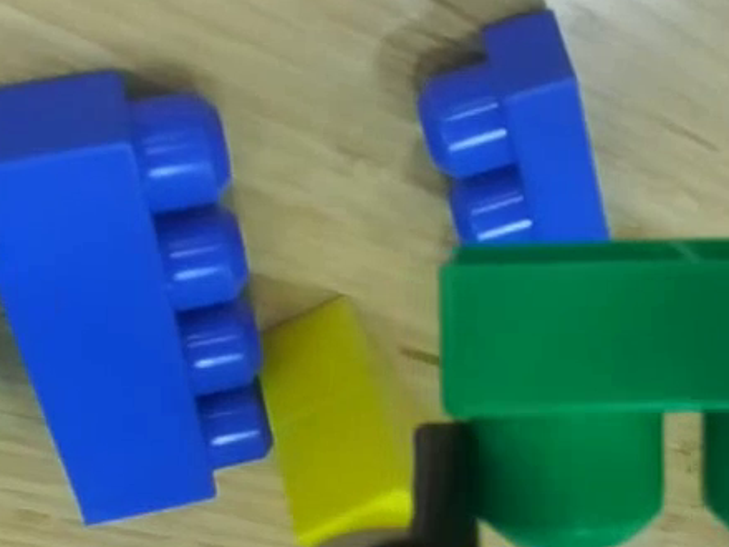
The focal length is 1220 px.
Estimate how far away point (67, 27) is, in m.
0.273
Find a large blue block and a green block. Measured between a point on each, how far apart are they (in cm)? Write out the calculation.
Large blue block: pixel (83, 299), depth ≈ 28.8 cm
Green block: pixel (704, 329), depth ≈ 13.5 cm
Offset across the image ≈ 11.9 cm
Depth offset = 28.8 − 13.5 = 15.3 cm
Straight-line distance = √(offset across the image² + depth offset²) = √(11.9² + 15.3²) = 19.4 cm
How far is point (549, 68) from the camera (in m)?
0.288
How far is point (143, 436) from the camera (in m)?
0.326
